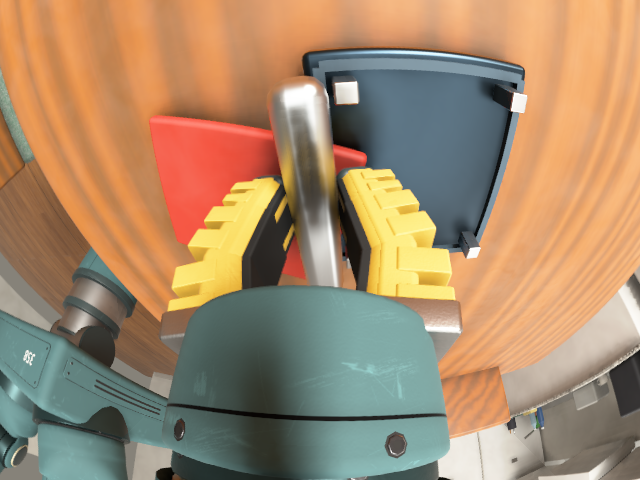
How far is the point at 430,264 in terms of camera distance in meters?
0.068

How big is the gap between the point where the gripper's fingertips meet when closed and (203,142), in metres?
0.075

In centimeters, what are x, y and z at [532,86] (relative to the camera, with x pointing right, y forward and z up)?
(13.6, 10.8, 9.8)

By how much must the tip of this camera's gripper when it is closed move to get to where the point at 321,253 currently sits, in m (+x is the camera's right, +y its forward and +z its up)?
(0.003, 0.008, -0.019)

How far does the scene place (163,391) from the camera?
3.349m

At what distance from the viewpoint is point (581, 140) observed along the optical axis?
12.5 centimetres

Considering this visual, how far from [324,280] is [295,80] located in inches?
3.91

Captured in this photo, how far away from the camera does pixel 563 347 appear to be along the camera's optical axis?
3.905 feet

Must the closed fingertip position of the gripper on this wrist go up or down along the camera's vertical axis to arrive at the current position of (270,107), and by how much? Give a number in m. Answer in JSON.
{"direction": "up", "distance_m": 0.033}

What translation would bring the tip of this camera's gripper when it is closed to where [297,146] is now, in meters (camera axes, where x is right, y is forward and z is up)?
(-0.005, -0.030, 0.021)

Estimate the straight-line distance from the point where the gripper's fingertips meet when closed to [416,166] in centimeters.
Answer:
6.6

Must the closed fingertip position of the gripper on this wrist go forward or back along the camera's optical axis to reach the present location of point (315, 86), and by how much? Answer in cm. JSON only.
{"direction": "back", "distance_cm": 4.2}

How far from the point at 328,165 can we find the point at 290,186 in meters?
0.017

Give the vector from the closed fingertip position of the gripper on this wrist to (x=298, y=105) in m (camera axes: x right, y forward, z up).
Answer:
(-0.004, -0.041, 0.031)

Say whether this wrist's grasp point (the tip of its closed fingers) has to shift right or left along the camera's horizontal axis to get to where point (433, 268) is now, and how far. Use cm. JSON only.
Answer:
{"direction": "right", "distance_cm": 3.4}

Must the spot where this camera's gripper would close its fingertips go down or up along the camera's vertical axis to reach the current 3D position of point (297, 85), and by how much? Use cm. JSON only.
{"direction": "up", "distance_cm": 3.8}

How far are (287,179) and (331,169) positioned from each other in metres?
0.017

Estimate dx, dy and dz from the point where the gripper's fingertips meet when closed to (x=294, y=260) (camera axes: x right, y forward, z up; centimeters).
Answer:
(-1.6, 6.8, -2.7)

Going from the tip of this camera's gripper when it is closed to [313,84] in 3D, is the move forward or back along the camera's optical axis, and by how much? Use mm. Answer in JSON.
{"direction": "back", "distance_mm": 42}

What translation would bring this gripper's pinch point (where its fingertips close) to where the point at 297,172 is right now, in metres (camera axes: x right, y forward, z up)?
(-0.006, -0.023, 0.013)
